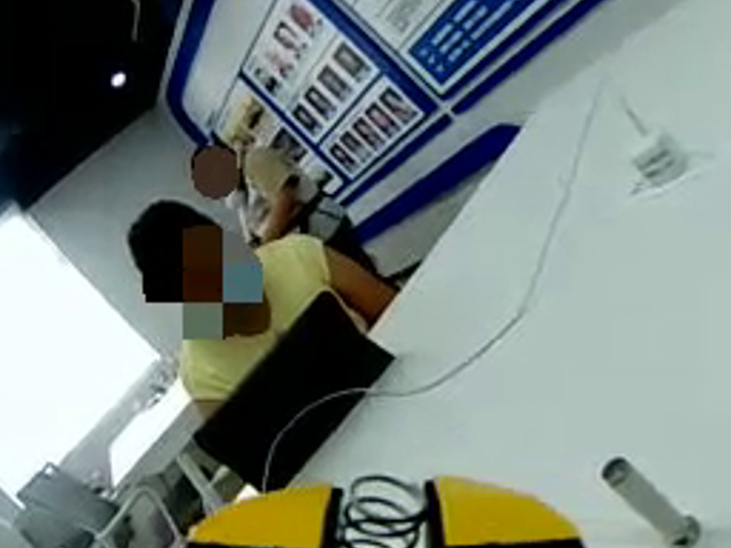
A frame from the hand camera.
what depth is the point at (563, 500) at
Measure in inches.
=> 11.8 in
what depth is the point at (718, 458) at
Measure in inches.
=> 9.1 in
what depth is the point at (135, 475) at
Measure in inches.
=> 77.4 in
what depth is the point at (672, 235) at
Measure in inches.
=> 16.0 in
